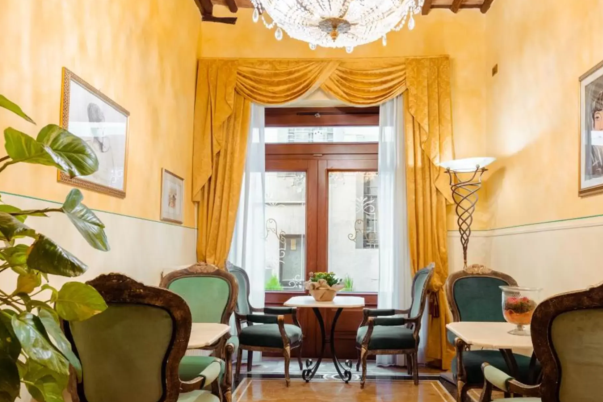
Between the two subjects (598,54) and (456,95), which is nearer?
(598,54)

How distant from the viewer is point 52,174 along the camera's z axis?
2.48m

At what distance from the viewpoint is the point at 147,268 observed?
3.62 metres

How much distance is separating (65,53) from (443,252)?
12.0ft

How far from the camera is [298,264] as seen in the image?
5.36m

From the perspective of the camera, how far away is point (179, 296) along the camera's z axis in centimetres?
175

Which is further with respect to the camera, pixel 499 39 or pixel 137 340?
pixel 499 39

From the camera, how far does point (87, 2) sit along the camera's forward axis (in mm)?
2874

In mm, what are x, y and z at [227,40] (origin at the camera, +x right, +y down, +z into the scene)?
(-805, -1763, 5268)

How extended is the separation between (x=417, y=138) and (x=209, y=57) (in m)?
2.45

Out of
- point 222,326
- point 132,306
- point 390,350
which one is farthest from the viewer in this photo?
point 390,350

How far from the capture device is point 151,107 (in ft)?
12.7

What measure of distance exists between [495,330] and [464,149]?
2.70 meters

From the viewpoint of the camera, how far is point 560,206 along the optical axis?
3165 mm

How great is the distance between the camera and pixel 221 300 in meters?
3.35

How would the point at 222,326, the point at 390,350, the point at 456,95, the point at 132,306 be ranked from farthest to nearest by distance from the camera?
the point at 456,95 → the point at 390,350 → the point at 222,326 → the point at 132,306

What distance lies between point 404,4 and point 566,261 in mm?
2001

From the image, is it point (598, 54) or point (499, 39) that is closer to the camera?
point (598, 54)

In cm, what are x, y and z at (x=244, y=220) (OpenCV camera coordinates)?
(-61, 22, 497)

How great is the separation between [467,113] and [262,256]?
2.70 meters

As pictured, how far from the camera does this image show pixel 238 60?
5.13 meters

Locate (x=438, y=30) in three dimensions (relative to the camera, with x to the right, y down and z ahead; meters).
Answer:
(1.51, -1.85, 5.09)

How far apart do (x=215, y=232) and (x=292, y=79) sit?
6.00ft
